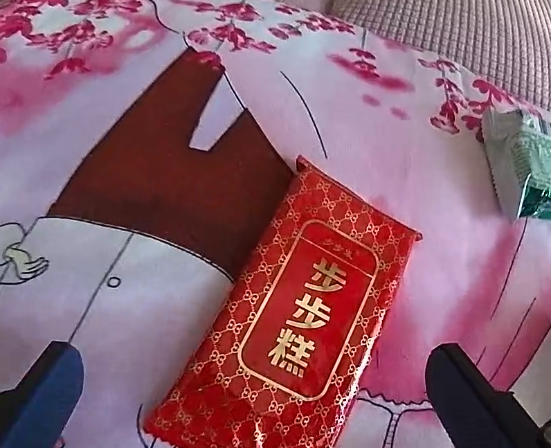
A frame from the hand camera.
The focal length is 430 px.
- Guess how far the red-and-gold snack packet at column 288, row 346 is from the lens.
- 13.5 cm, roughly.
- Checking: how far is the green packet at column 540, row 166 from my camera right now?
- Maybe 18.2 cm.
- what is distance of point column 204, row 185 to the camera
- Roughly 16.4 cm.
- camera to point column 462, row 18 distance pls
- That's 30.1 cm.
- Figure out whether point column 122, row 196 or point column 234, row 1 is nearer the camera.
- Point column 122, row 196 is closest.
- Is point column 525, row 204 at less than 8.1 cm from the camera? Reply YES or NO.
- NO
- distance from camera to point column 52, row 62?
- The camera is 19.0 cm from point column 52, row 62.
